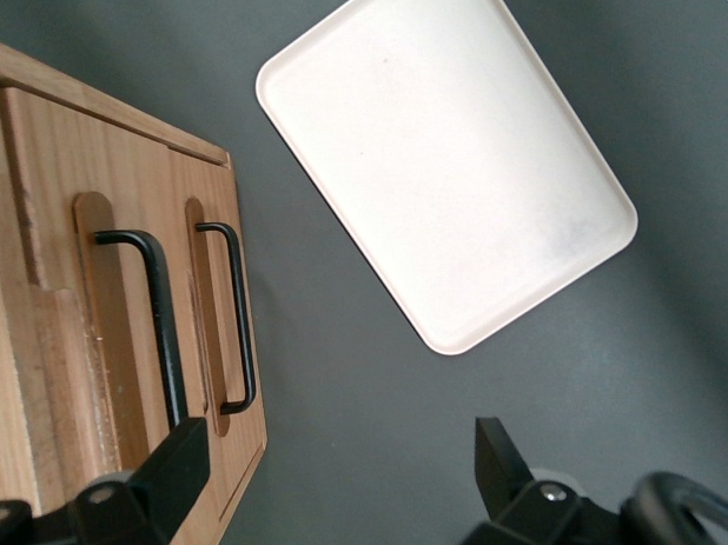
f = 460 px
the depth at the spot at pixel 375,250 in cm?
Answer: Around 50.6 cm
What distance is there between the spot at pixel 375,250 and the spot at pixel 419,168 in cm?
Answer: Around 10.1 cm
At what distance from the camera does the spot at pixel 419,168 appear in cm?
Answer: Around 49.4 cm
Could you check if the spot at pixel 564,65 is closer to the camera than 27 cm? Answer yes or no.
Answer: No
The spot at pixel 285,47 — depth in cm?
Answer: Around 48.4 cm
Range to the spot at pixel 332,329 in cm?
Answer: Around 52.0 cm
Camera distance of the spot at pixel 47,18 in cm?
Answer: Around 48.9 cm
